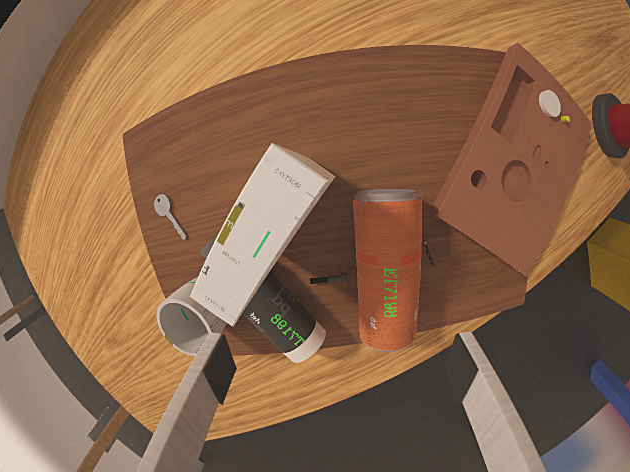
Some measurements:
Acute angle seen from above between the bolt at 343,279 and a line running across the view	8 deg
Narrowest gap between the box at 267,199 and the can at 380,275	0.8 in
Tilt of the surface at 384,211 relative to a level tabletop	15 deg
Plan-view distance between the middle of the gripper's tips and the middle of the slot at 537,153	8.4 in
